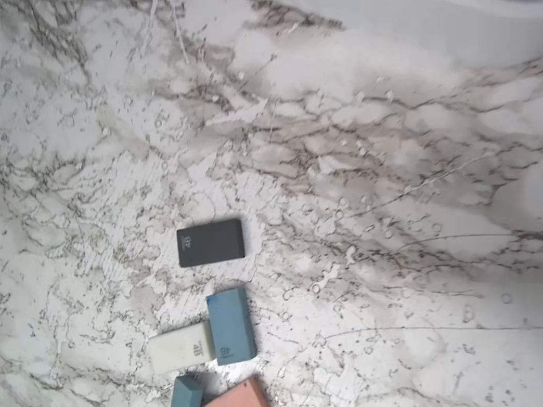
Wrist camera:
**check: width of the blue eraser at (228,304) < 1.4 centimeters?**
no

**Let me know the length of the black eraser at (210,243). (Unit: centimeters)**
~4.7 centimeters

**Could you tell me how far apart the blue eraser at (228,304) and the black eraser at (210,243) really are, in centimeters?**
~4.1 centimeters

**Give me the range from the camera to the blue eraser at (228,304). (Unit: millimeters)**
~233 millimeters

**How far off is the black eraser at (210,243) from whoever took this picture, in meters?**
~0.239 meters

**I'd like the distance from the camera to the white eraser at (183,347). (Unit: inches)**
~9.4 inches

